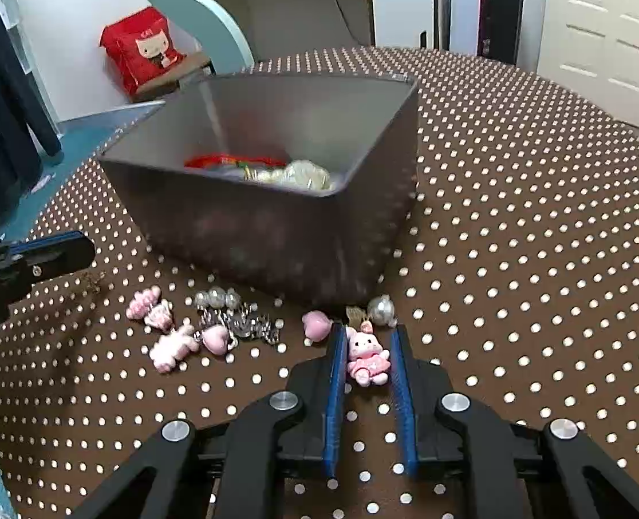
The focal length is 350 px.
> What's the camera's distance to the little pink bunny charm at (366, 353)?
About 132mm.
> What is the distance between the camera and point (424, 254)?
I'd estimate 166mm.
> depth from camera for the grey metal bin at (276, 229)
The camera is 120mm from the grey metal bin at (276, 229).
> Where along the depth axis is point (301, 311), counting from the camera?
Estimated at 157mm.
